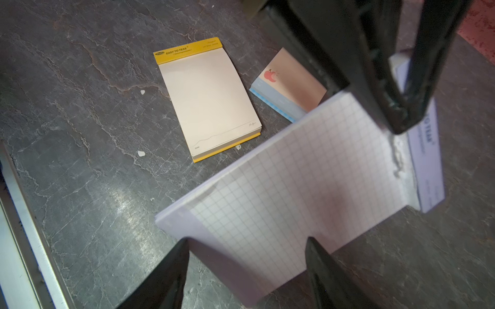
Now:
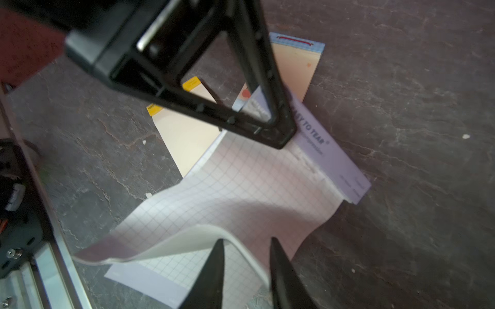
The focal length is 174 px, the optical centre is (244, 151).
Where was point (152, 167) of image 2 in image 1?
[149, 123]
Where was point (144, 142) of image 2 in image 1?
[142, 92]
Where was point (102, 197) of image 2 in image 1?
[79, 142]
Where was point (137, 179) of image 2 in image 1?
[128, 132]
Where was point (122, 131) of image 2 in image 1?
[114, 71]
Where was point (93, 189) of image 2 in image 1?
[67, 130]
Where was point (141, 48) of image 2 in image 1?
out of view
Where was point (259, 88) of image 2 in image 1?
moved
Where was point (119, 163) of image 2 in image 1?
[106, 107]
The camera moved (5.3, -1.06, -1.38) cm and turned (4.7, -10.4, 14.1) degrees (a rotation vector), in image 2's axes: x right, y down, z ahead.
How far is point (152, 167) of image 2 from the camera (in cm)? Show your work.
Match in image 1: (149, 123)
Lens distortion: small
With the camera's turn undone = (149, 123) rotated by (-4.7, 10.4, -14.1) degrees = (185, 157)
Shift in x = 185 - 152 = 33 px
Pixels from centre = 185 - 244 = -59 px
Depth = (focal length * move right - pixels from centre * move ahead) / shift = (174 * 5.3 - (-59) * (-1.38)) / 33 = (922.2 - 81.42) / 33 = 840.78 / 33 = 25.5 cm
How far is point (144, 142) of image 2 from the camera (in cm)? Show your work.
Match in image 1: (142, 92)
Lens distortion: small
With the camera's turn undone = (142, 92) rotated by (-4.7, 10.4, -14.1) degrees = (174, 132)
Shift in x = 174 - 144 = 30 px
Pixels from centre = 174 - 244 = -70 px
Depth = (focal length * move right - pixels from centre * move ahead) / shift = (174 * 5.3 - (-70) * (-1.38)) / 30 = (922.2 - 96.6) / 30 = 825.6 / 30 = 27.5 cm
